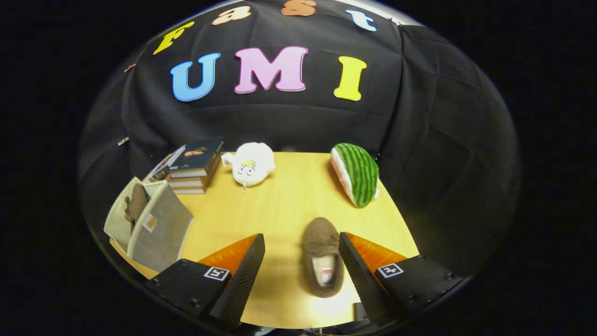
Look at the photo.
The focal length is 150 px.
nearer to lens (the brown slipper near (322, 261) / the tabletop near (284, 205)): the brown slipper
farther from viewpoint the watermelon-slice plush near (357, 173) vs the point at (296, 66): the point at (296, 66)
the white plush toy near (252, 163) camera distance: 49 centimetres
the point at (190, 174) z distance from camera: 41 centimetres
3D distance between the point at (296, 66) and the white plush toy near (252, 163): 59 centimetres
camera range to the point at (318, 268): 25 centimetres
the point at (290, 237) distance to camera: 37 centimetres
the point at (218, 162) range from camera: 61 centimetres
